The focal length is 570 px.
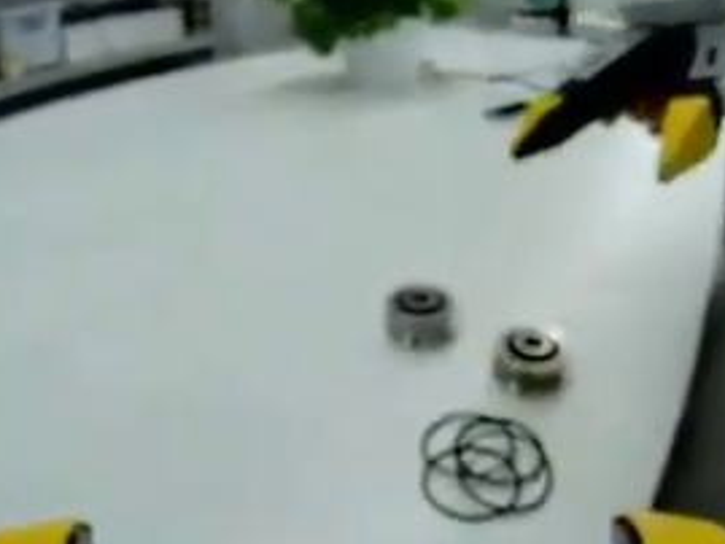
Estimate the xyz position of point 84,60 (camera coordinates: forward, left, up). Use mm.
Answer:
(2194, 1220, 931)

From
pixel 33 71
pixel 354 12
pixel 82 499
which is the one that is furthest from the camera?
pixel 33 71

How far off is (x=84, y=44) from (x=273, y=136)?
2.067m

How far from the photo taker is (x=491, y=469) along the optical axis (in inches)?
9.63

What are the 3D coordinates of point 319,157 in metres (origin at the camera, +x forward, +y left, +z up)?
(0.632, 0.048, 0.128)

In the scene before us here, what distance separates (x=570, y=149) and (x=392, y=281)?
1.276 feet

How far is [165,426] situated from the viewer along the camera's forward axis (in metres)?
0.268

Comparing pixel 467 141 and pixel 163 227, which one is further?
pixel 467 141

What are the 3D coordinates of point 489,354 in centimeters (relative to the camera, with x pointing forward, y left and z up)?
(32.0, -7.2, -4.7)

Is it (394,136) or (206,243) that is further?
(394,136)

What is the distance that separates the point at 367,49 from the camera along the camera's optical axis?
94.1 cm

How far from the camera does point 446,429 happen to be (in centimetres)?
26.8

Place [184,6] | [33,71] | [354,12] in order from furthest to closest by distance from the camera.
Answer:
[184,6], [33,71], [354,12]

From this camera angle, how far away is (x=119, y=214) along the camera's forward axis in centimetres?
50.8

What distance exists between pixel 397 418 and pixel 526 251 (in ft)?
0.674

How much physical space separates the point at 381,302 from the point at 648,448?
7.42 inches

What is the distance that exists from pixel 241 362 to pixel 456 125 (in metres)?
0.544

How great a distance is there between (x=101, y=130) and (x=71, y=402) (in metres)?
0.640

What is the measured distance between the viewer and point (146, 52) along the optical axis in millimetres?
2391

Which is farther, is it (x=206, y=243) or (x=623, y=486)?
(x=206, y=243)

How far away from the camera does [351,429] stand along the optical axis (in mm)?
269

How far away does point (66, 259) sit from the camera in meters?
0.427

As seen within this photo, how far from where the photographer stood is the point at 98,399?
283mm
